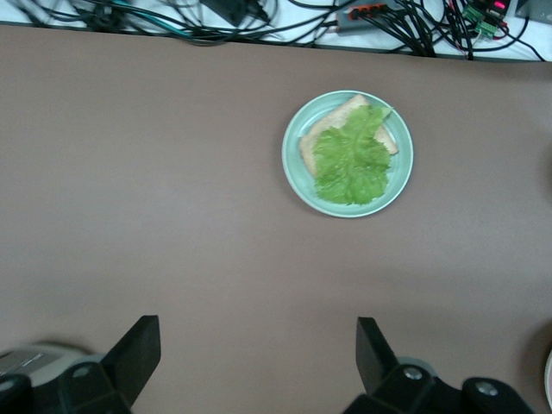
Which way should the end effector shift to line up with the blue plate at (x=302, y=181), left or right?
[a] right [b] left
a
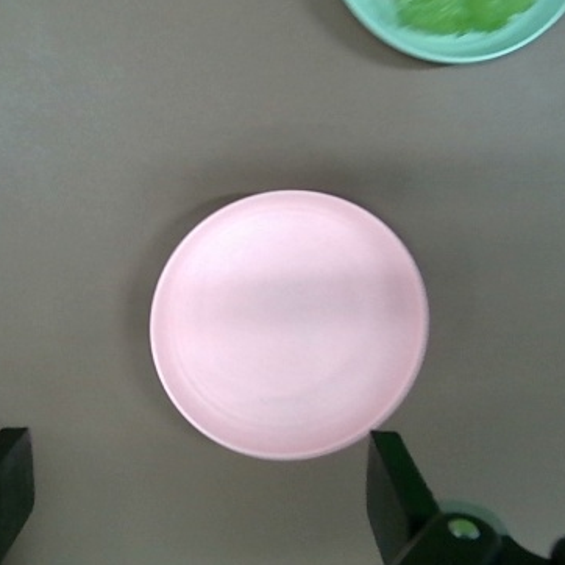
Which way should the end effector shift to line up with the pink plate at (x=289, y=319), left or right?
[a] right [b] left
a
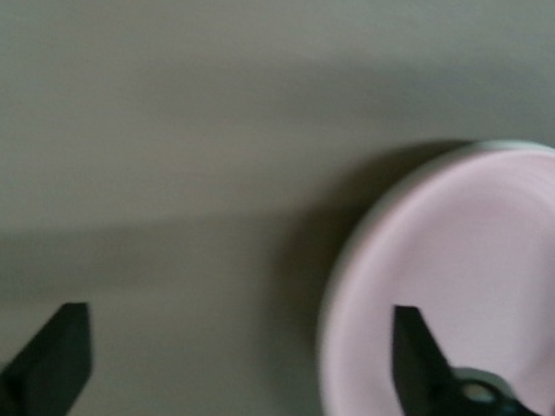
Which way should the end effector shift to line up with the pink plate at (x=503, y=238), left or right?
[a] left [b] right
b
